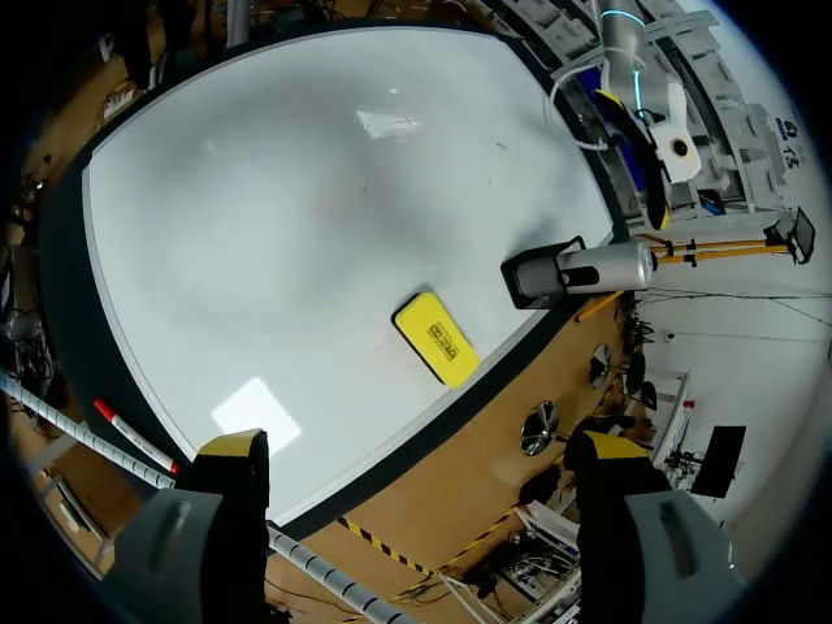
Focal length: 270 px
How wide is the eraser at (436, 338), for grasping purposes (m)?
I'd say 0.053 metres.
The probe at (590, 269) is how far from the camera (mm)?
Somewhere near 244 millimetres.
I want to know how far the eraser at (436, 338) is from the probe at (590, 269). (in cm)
Best guess: 18.2 centimetres.
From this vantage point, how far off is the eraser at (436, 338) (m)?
Maybe 0.292 metres.
